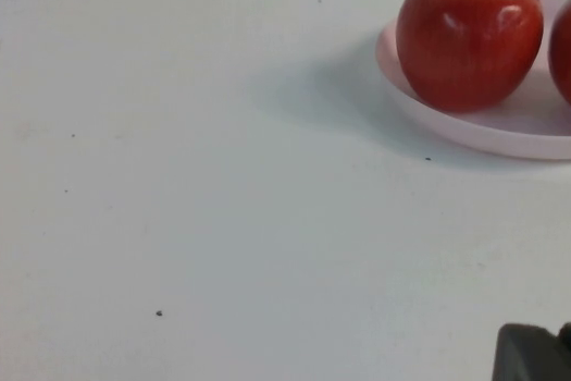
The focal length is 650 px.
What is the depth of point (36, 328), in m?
0.283
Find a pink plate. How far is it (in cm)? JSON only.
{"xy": [534, 124], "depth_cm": 37.7}
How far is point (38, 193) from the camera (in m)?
0.354
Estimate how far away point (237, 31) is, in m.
0.493
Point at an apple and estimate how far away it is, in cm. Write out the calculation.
Location: (469, 28)
Endpoints: (396, 38), (541, 38)
Apparent size = 541 - 396 = 145 px
Actual size ~ 7.7 cm
Distance from the camera = focal length * actual size / apparent size = 650 * 7.7 / 145 = 34.5 cm
